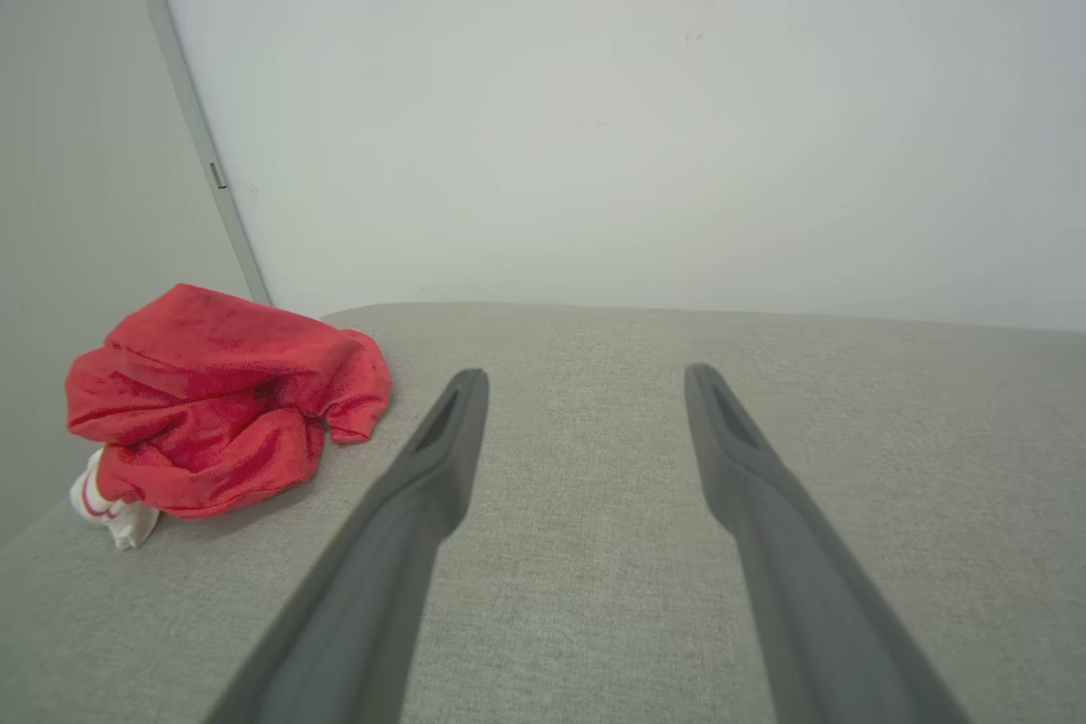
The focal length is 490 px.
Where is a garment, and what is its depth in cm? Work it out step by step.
Position in the image: (220, 401)
Endpoints: (172, 287), (254, 501)
Span in the image = sqrt((254 - 172)^2 + (501 - 287)^2) = 229 px
Actual span: about 12.4 cm
Distance from the camera = focal length * actual span / span in the image = 490 * 12.4 / 229 = 26.5 cm
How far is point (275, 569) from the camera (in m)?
0.233
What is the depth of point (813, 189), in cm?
59.6
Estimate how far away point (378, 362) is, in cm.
36.1
